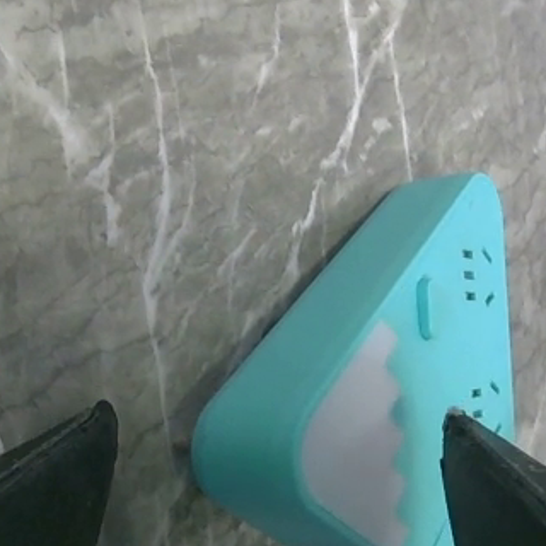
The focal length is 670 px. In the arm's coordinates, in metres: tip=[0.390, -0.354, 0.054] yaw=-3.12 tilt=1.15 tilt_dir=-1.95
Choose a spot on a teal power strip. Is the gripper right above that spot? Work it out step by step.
Teal power strip: at (318, 444)
Going straight down, the gripper lands at: (276, 425)
Error right in the picture ≈ 0.001 m
Error up in the picture ≈ -0.004 m
Picture right, in the arm's axes = (cos(yaw), sin(yaw)) = (cos(-3.12), sin(-3.12)) = (-1.000, -0.022)
Picture up, in the arm's axes = (-sin(yaw), cos(yaw)) = (0.022, -1.000)
Move = error right · picture right + error up · picture up = 0.001 · (-1.000, -0.022) + (-0.004) · (0.022, -1.000) = (-0.001, 0.004) m
Target = tip + move = (0.390, -0.354) + (-0.001, 0.004) = (0.389, -0.350) m
Length of the move = √((-0.001)² + 0.004²) = 0.004 m
Lined up (within 0.02 m)? 0.004 < 0.02, so yes
